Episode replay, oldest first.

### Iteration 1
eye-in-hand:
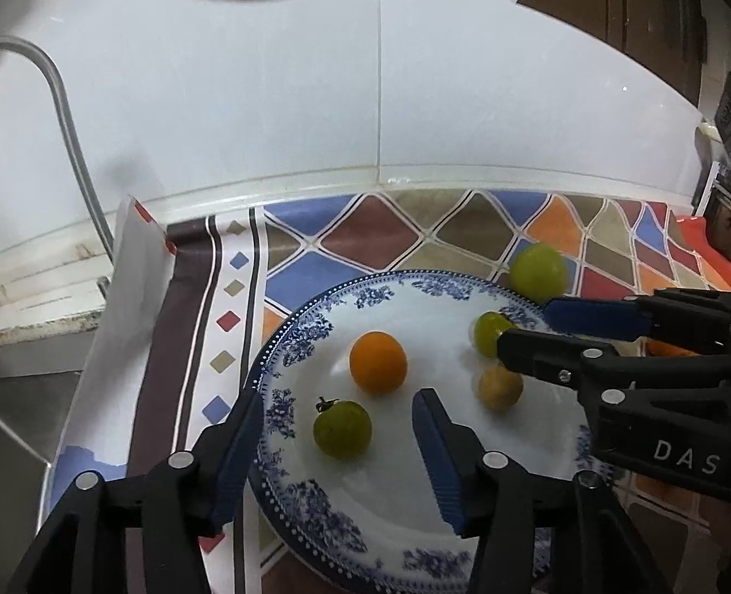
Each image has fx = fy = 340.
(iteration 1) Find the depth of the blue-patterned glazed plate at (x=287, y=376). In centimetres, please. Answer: Roughly 18.2 cm
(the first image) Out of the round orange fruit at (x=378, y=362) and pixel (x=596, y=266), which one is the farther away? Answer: Pixel (x=596, y=266)

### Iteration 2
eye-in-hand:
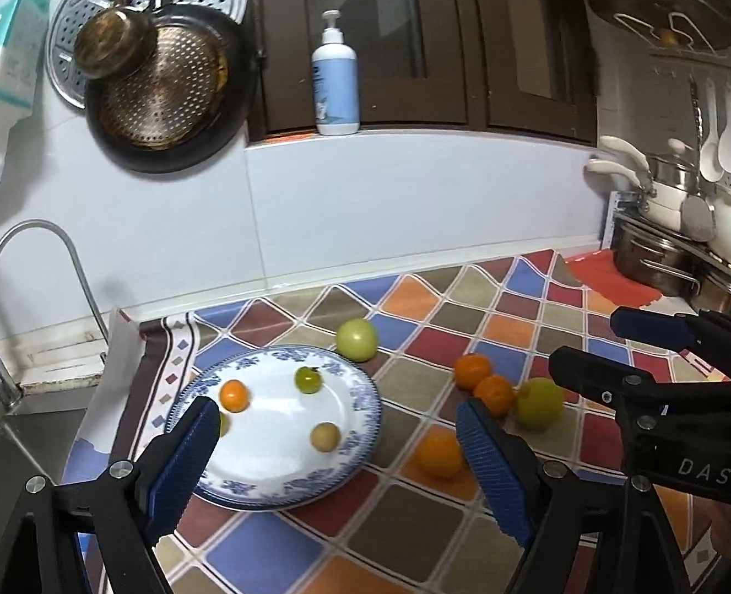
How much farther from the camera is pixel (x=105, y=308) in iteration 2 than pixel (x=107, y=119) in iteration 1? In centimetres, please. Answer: 20.6 cm

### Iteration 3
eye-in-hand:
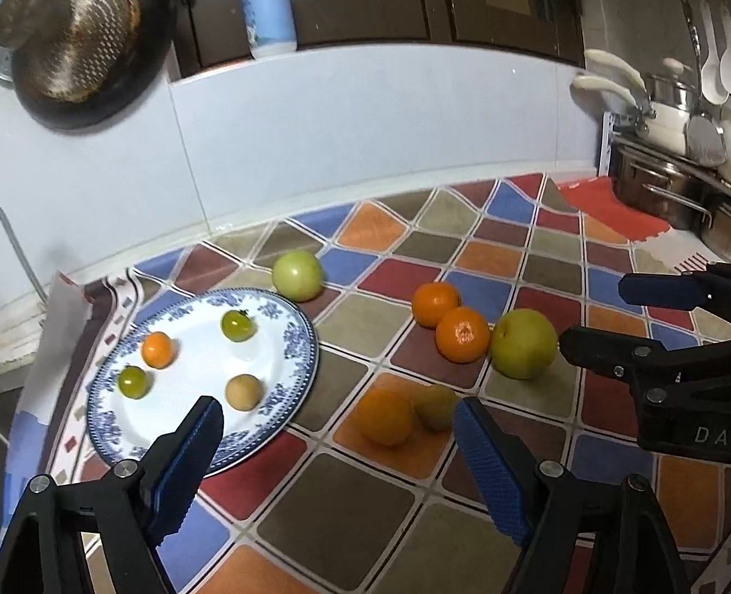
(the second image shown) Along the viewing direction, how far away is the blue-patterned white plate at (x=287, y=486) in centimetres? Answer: Roughly 23.4 cm
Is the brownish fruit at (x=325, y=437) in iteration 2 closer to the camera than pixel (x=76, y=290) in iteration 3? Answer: Yes
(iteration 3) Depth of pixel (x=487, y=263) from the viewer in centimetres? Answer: Roughly 35.6 cm
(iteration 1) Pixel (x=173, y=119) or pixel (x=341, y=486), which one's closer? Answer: Pixel (x=341, y=486)
